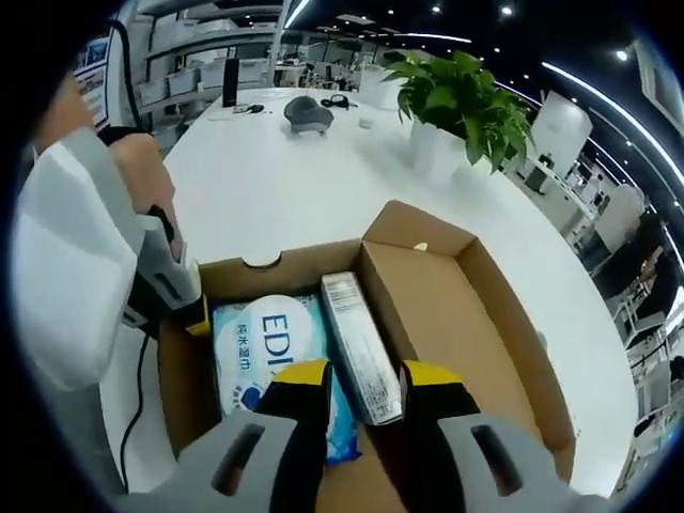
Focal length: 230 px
Looking through the camera, the white table @ (290, 203) is about 32.0 centimeters away.
The estimated distance from the potted plant @ (460, 96) to the point at (234, 282) is 47.6 centimeters.
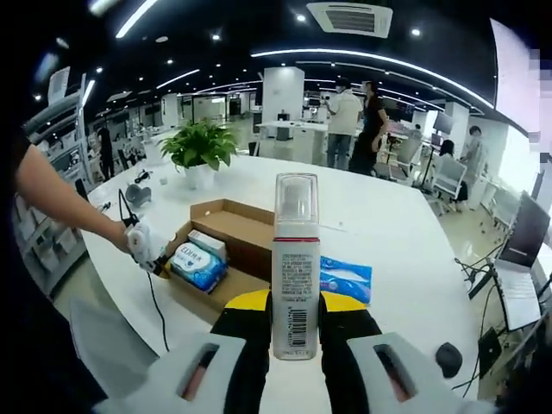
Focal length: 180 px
Looking through the camera, the potted plant @ (199, 148) is about 67.6 centimeters away.
The estimated distance from the bottle @ (295, 267) to the potted plant @ (199, 148) is 75.8 centimeters.
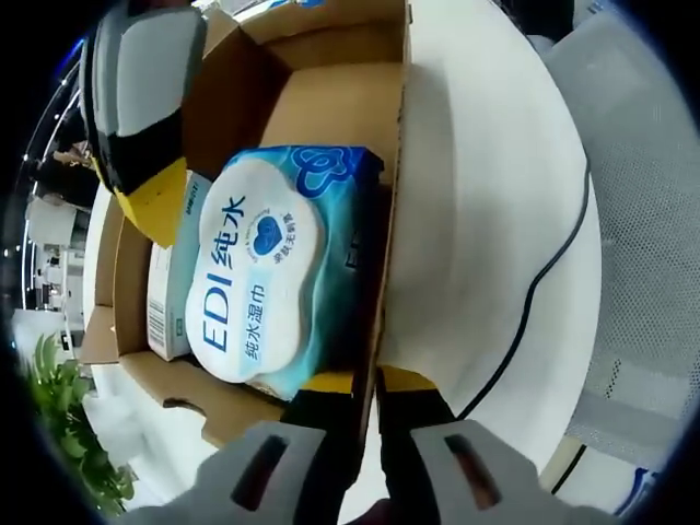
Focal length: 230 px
Looking through the camera, the point at (283, 216) is about 8.7 centimeters away.
The estimated distance from the brown cardboard shoe box @ (328, 103) to the slim white carton @ (171, 264) is 17.0 centimeters.
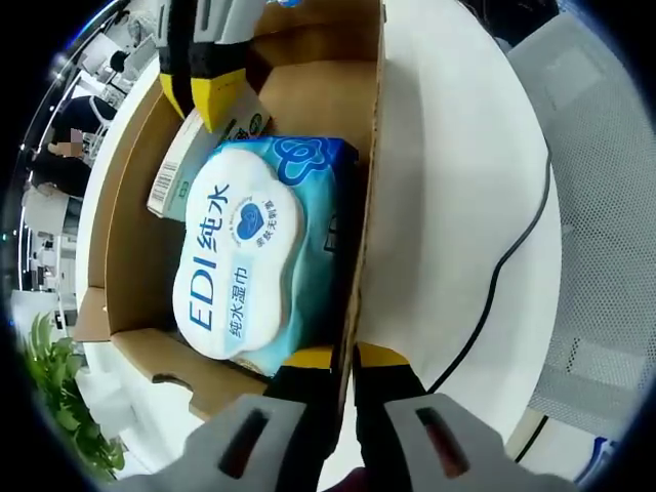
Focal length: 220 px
Looking through the camera, the table @ (461, 205) is about 13.1 centimeters away.
The estimated distance from the table @ (461, 205) to the point at (451, 121) is 7.5 centimeters.
